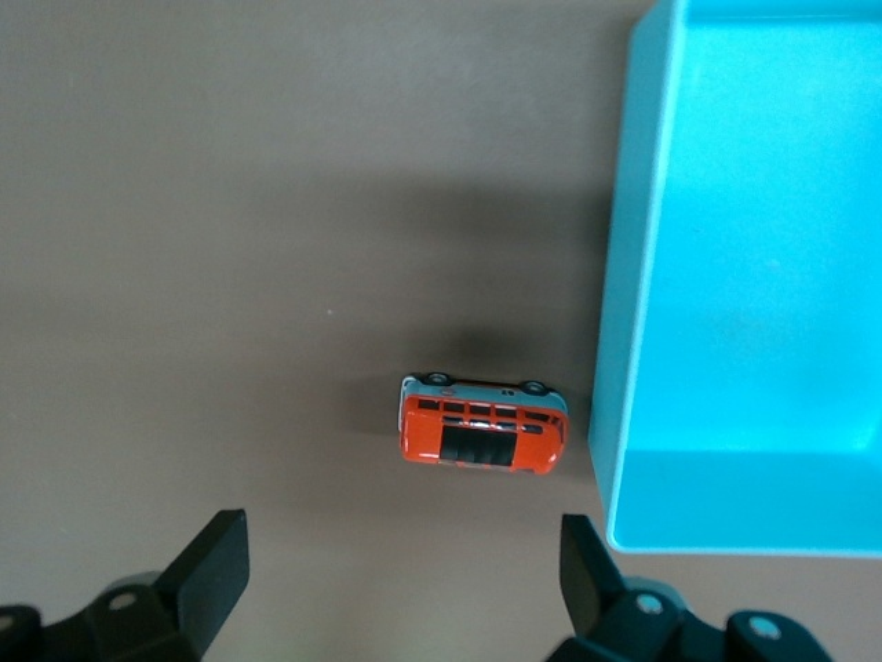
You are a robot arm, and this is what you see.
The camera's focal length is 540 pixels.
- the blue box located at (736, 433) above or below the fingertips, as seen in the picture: above
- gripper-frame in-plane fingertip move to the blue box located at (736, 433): 9 in right; 2 in down
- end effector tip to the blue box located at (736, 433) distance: 14 in
